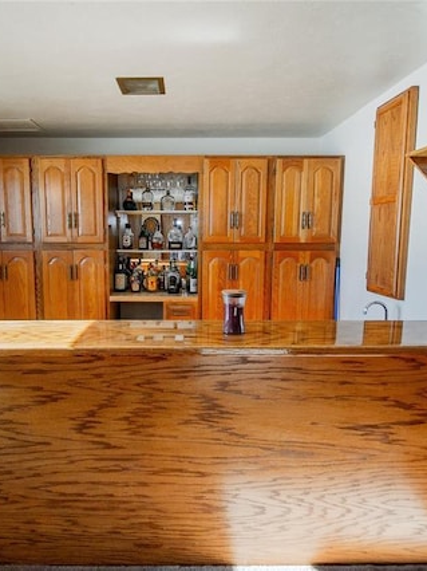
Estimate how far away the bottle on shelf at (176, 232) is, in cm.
399.4
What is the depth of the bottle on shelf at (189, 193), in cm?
398.7
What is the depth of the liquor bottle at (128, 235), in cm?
399.4
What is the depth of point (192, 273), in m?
3.933
